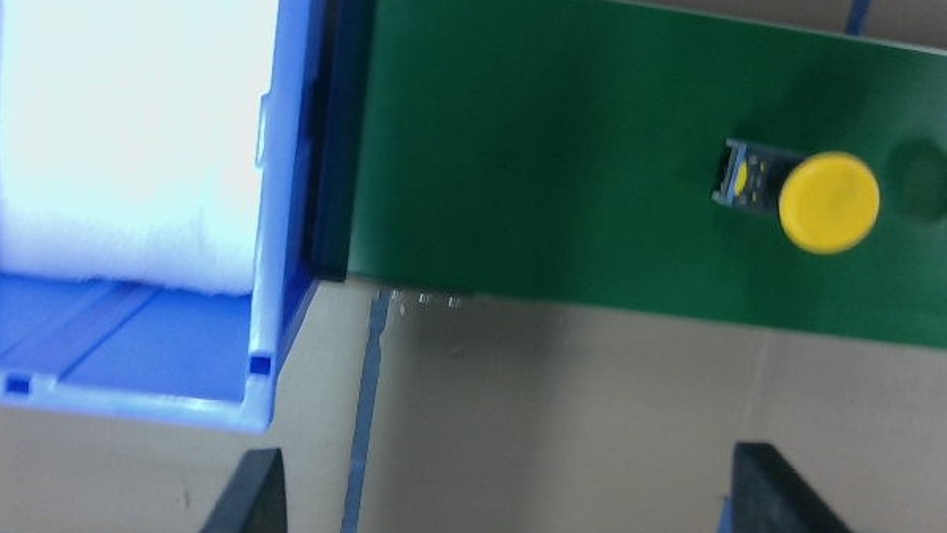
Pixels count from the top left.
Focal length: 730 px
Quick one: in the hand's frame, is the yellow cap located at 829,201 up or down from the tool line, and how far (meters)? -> 0.040 up
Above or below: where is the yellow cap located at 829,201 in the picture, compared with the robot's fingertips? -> Above.
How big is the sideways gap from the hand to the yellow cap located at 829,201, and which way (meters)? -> 0.146 right
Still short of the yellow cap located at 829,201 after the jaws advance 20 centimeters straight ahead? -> No.
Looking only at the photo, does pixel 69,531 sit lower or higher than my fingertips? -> Lower.
